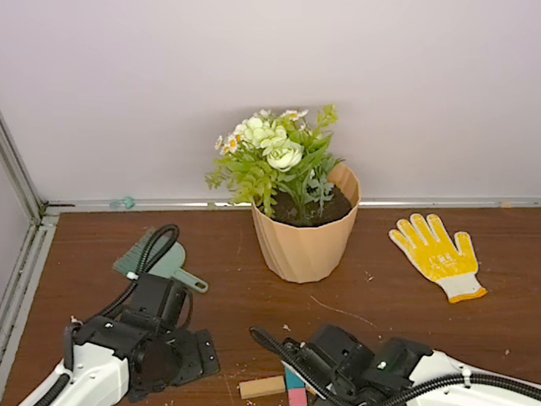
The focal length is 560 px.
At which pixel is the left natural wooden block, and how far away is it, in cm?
(247, 388), 94.5 cm
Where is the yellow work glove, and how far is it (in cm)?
(454, 265), 112.2 cm
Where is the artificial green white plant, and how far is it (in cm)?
(290, 171), 87.5 cm
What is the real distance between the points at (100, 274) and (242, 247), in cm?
29.0
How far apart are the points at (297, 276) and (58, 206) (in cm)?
58.9
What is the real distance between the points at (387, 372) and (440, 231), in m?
0.661
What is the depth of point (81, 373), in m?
0.555
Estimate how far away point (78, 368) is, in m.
0.562
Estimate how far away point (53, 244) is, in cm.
118.2
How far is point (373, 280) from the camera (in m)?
1.112
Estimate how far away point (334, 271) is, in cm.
111.7
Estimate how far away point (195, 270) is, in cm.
112.3
